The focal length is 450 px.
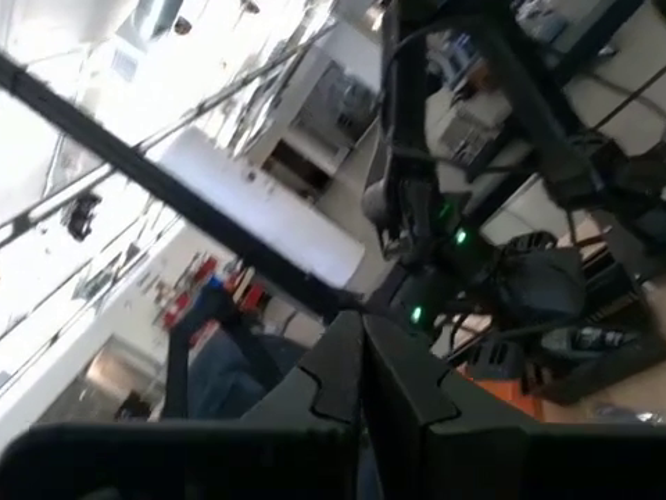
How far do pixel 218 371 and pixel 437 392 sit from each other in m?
1.660

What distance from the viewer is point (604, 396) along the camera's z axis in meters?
0.477

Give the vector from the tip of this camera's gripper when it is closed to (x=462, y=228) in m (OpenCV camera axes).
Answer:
(0.116, -0.039, 0.321)

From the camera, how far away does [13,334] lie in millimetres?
4143

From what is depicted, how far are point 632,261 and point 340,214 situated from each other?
4.260 meters

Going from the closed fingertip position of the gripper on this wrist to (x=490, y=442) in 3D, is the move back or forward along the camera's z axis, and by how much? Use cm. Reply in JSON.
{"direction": "back", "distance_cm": 6.6}

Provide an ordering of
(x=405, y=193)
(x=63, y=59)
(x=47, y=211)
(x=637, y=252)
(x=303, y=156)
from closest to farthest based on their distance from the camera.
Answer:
(x=405, y=193) < (x=637, y=252) < (x=63, y=59) < (x=47, y=211) < (x=303, y=156)

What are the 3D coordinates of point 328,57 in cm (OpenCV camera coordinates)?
(-5.3, -198.3, 464.3)

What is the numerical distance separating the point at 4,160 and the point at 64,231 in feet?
3.530

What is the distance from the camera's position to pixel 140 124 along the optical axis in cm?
382.2

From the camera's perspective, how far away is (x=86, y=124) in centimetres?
56.8

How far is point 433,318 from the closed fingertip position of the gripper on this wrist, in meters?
0.325

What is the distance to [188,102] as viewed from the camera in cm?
405.8

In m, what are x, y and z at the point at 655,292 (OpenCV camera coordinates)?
(0.358, 0.047, 0.508)

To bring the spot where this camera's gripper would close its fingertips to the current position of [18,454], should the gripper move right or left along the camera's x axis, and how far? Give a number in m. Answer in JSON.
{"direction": "left", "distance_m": 0.031}

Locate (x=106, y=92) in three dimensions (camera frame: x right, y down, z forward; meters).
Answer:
(-1.819, -1.262, 3.532)

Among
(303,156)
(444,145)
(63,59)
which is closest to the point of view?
(444,145)

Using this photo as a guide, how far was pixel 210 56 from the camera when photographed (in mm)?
4023

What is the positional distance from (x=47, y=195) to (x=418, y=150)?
4.253m

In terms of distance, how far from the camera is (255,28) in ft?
13.986

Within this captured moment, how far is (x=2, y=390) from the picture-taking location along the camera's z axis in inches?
158.99

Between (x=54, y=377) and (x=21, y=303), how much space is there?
0.774 m

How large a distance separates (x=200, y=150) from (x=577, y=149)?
399.2 centimetres

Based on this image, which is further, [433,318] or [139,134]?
[139,134]

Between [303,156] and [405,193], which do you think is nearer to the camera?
[405,193]

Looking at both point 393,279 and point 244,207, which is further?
point 244,207

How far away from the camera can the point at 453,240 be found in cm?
42.5
